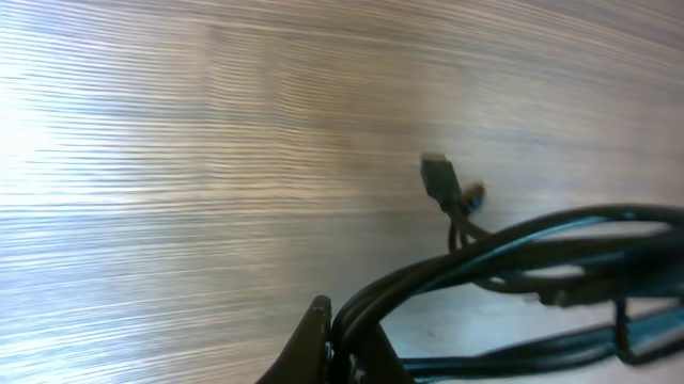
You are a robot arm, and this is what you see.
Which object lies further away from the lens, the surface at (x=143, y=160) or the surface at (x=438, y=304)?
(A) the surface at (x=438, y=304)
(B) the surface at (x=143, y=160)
A
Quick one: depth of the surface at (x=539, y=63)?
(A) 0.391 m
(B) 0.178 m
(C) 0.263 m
C
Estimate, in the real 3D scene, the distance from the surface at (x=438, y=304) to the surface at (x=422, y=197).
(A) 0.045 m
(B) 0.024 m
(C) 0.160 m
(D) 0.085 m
D
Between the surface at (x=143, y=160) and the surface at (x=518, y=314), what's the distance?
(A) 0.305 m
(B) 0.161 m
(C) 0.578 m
A
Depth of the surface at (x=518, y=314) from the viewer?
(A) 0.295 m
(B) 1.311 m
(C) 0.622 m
A
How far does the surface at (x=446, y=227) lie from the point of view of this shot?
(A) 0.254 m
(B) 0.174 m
A
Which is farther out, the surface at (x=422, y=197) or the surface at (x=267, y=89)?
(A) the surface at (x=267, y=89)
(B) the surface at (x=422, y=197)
B
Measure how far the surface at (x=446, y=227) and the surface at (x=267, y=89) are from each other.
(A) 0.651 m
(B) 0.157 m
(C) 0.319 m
B
